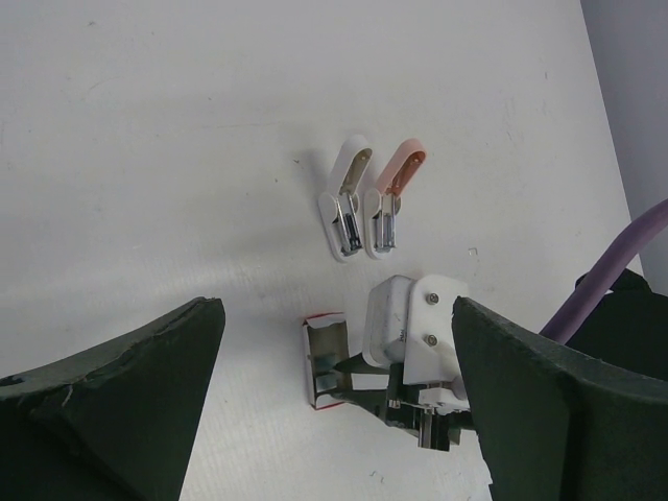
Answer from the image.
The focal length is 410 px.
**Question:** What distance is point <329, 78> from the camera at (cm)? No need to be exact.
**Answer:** Close to 39 centimetres.

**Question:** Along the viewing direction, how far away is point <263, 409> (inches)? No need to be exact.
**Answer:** 13 inches from the camera.

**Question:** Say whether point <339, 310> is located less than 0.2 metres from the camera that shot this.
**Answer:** No.

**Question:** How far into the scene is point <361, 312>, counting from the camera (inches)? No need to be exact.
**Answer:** Maybe 15 inches.

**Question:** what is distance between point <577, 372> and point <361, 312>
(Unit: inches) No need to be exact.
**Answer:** Close to 12 inches.

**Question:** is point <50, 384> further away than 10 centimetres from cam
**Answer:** No.

